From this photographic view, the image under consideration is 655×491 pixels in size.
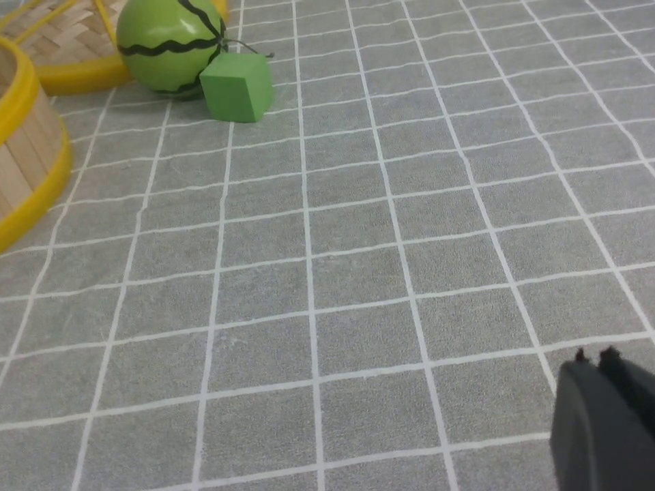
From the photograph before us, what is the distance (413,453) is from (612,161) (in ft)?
0.697

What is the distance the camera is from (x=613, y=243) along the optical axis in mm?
300

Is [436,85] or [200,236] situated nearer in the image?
[200,236]

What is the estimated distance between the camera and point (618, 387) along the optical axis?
3.76 inches

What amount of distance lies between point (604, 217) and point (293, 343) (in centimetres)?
17.2

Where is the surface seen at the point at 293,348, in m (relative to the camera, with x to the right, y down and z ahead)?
(-0.015, 0.047, 0.280)

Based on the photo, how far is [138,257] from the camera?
1.116ft

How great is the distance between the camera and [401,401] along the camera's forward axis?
25.1 centimetres

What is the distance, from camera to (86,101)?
481mm

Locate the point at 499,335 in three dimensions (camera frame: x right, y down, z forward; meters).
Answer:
(0.076, 0.040, 0.270)

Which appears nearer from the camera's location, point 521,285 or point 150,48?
point 521,285

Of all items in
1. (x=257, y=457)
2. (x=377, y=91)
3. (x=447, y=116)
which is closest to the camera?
(x=257, y=457)

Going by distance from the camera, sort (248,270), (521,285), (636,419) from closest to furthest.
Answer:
(636,419) < (521,285) < (248,270)

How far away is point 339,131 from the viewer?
1.337ft

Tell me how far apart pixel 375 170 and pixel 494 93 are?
0.111 m

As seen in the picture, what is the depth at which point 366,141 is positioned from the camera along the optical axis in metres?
0.395

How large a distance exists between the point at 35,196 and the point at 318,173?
6.56 inches

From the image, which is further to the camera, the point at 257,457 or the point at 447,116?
the point at 447,116

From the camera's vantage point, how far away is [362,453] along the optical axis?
0.779 feet

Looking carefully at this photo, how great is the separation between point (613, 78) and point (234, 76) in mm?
251

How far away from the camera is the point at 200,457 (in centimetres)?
24.6

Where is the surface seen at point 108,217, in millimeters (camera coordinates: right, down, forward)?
(-129, -17, 371)

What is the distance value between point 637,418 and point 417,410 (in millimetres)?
165
